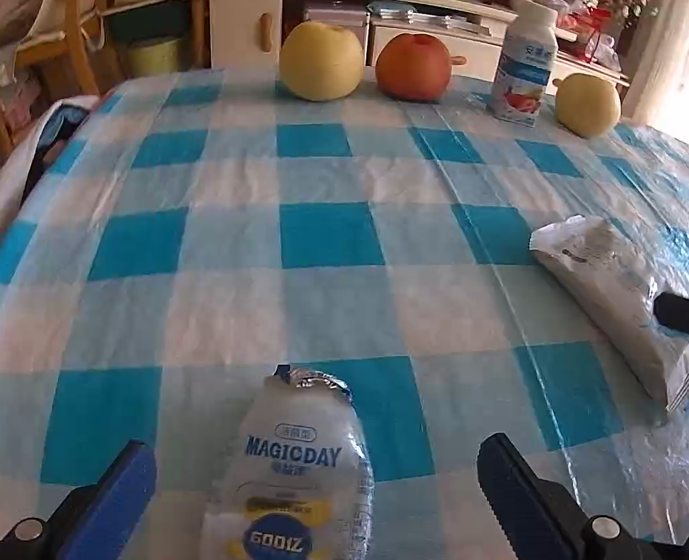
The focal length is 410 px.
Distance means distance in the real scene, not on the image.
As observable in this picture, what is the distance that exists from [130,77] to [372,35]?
92.9cm

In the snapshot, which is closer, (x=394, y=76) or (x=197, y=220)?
(x=197, y=220)

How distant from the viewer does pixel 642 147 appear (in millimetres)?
441

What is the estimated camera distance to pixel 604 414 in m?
0.17

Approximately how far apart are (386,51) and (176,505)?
404mm

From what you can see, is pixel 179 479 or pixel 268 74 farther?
pixel 268 74

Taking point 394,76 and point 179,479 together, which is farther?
point 394,76

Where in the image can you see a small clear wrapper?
(289, 507)

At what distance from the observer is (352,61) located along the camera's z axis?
1.102ft

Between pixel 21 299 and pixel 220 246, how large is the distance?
0.410 ft

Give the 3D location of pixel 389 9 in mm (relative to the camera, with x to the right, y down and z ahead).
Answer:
(175, -971, 1234)

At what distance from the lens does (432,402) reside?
0.17 m

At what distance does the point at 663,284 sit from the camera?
0.771 feet

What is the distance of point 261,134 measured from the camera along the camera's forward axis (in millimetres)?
314

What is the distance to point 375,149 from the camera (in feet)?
1.01

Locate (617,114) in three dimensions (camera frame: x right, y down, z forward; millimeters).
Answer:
(316, -200, 372)

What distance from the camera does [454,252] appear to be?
0.778 feet

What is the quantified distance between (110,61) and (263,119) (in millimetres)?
1459
